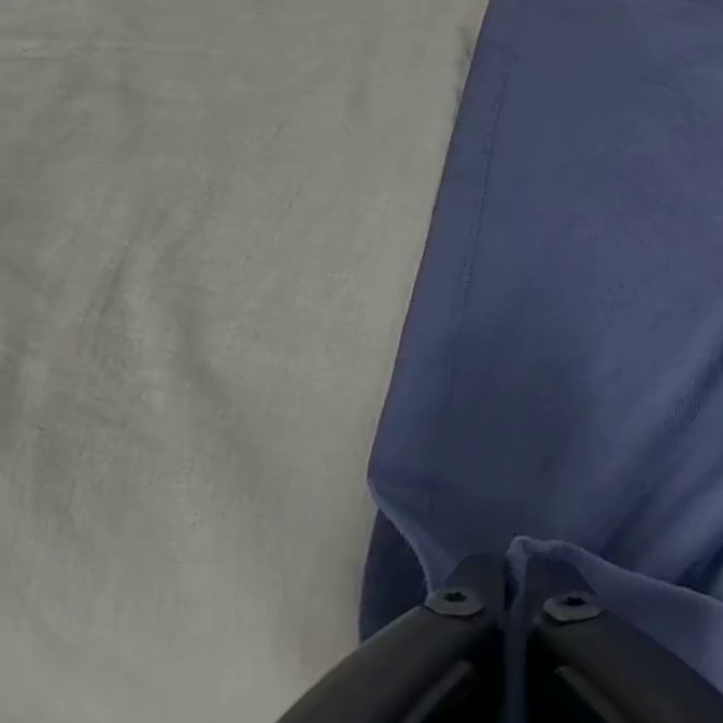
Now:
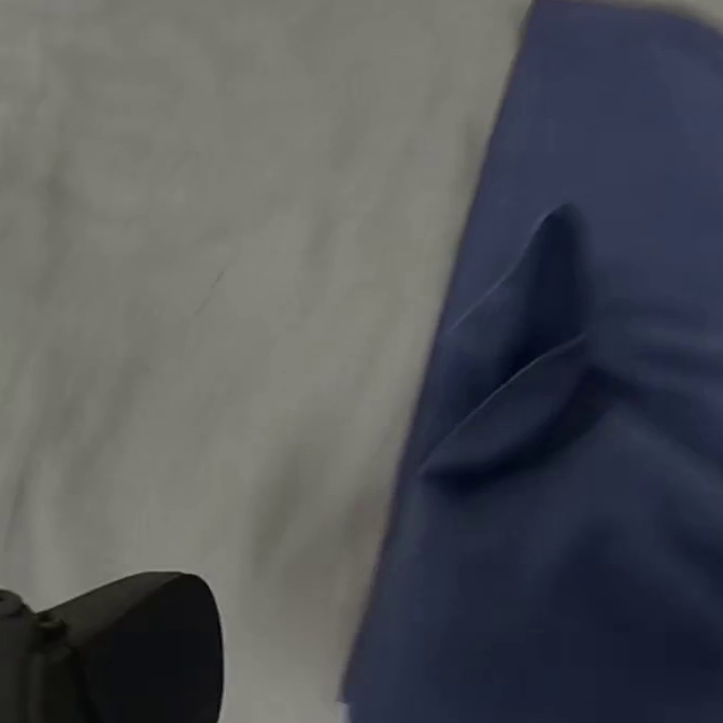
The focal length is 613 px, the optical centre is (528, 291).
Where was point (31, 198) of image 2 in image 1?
[107, 95]
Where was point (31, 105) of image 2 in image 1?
[91, 40]
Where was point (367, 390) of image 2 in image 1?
[404, 176]
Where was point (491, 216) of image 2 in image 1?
[485, 78]
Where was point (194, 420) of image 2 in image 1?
[271, 205]
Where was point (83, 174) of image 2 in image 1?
[152, 76]
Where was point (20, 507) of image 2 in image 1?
[119, 282]
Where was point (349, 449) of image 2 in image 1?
[394, 210]
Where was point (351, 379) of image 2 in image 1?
[391, 171]
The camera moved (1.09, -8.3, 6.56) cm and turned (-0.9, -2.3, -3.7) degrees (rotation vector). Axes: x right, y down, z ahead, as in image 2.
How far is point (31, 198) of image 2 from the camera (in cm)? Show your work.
Match in image 1: (107, 95)
Lens distortion: too large to triangulate
Depth ~ 21.3 cm
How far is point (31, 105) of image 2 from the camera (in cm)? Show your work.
Match in image 1: (91, 40)
Lens distortion: too large to triangulate
Depth ~ 25.1 cm
